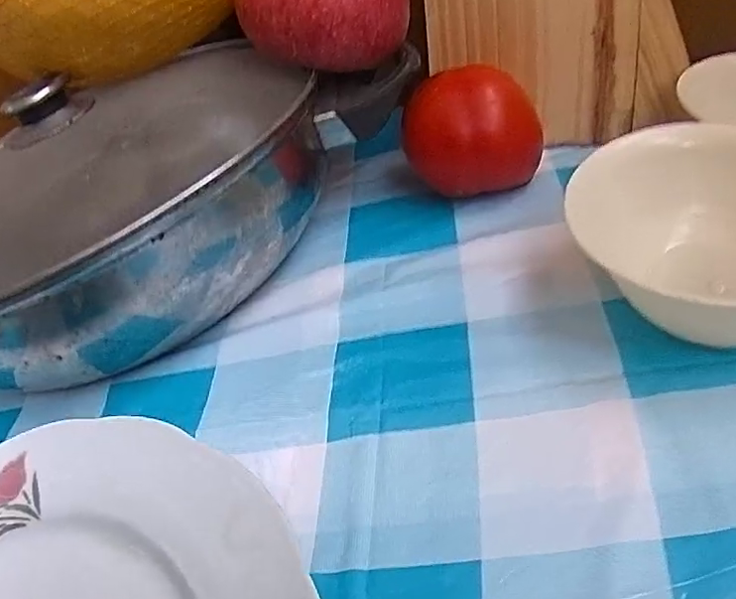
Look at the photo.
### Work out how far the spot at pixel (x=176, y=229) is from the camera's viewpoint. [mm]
279

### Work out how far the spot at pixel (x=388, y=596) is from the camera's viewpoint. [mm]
209

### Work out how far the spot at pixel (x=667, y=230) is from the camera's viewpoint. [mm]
288

